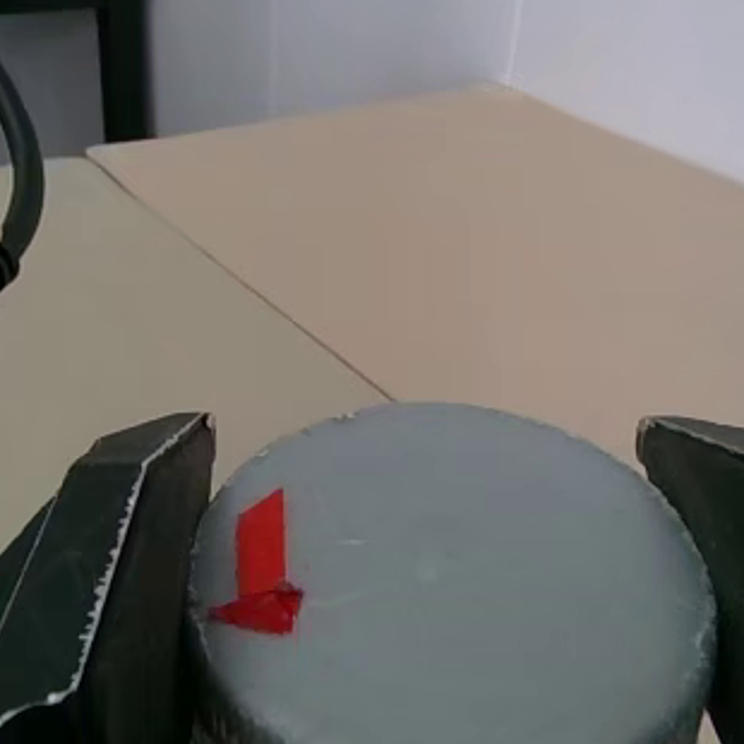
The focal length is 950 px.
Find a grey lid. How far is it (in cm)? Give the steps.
Location: (495, 658)
Opposite edges: (202, 648), (712, 611)
Span in the image = √((712 − 202)² + (648 − 611)²) = 511 px
True span ≈ 4.2 cm
Depth = focal length × true span ÷ span in the image = 950 × 4.2 ÷ 511 = 7.8 cm
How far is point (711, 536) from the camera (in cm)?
8.4
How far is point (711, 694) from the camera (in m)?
0.083
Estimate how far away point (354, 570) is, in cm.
8.0
